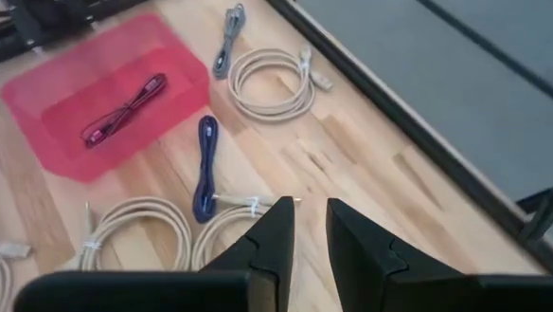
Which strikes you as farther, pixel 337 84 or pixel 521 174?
pixel 521 174

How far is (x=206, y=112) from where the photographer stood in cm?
51.1

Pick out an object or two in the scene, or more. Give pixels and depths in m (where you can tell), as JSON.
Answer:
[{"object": "red tray", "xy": [64, 90], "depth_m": 0.517}, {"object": "dark red USB cable", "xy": [125, 109]}]

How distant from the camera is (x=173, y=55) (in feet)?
1.829

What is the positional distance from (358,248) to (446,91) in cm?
181.9

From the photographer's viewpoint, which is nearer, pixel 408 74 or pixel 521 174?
pixel 521 174

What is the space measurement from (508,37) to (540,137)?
0.691 m

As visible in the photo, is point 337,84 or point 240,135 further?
point 337,84

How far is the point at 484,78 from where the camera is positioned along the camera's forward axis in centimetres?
165.9

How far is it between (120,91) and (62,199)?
19.6 cm

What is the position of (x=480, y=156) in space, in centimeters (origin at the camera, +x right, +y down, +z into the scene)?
(97.4, 0.0, 144.5)

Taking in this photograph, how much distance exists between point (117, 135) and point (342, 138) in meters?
0.330

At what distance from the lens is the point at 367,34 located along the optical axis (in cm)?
182.0

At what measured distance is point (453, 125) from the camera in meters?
1.523

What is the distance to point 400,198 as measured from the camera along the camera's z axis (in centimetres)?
44.3

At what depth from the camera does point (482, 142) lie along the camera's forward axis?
1.476 metres

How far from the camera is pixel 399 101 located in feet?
1.648

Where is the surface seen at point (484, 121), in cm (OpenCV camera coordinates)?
(105.2, -17.3, 153.2)
